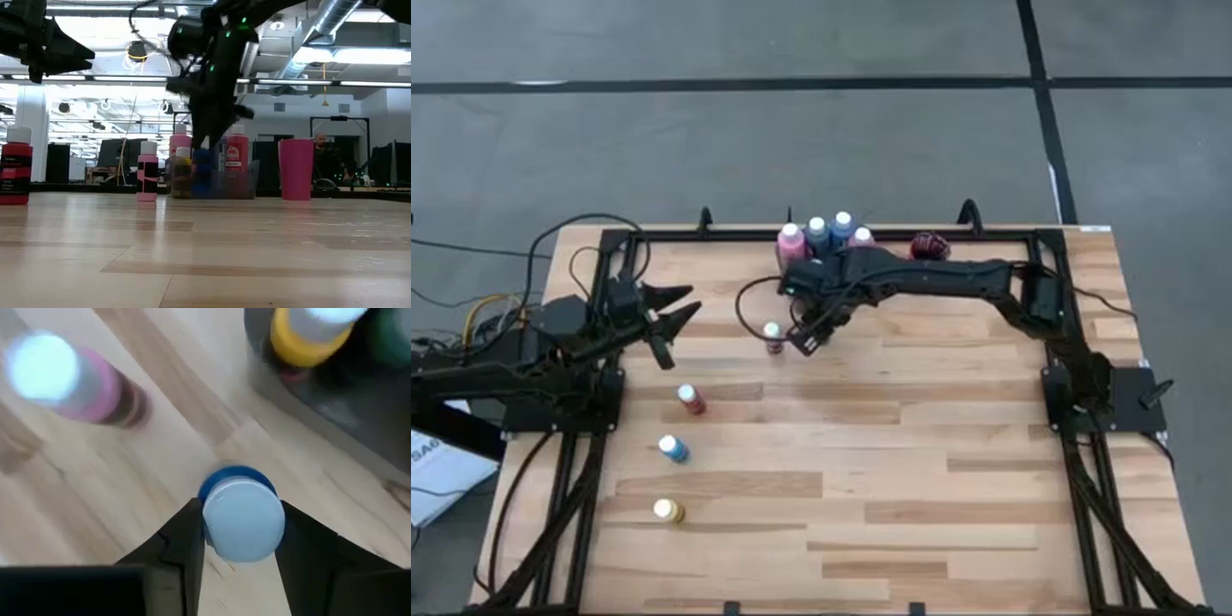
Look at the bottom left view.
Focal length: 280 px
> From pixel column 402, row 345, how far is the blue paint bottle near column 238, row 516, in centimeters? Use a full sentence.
Between pixel column 402, row 345 and the blue paint bottle near column 238, row 516, the distance is 10.1 cm.
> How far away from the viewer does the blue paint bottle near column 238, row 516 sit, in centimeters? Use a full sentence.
Along the camera's viewing axis, the blue paint bottle near column 238, row 516 is 9.0 cm out.
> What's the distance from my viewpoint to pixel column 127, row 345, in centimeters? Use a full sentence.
The camera is separated from pixel column 127, row 345 by 20.4 cm.
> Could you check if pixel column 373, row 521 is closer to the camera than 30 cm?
Yes
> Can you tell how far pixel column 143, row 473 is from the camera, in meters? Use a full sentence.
Pixel column 143, row 473 appears at a camera distance of 0.208 m.
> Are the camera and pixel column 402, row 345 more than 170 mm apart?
No
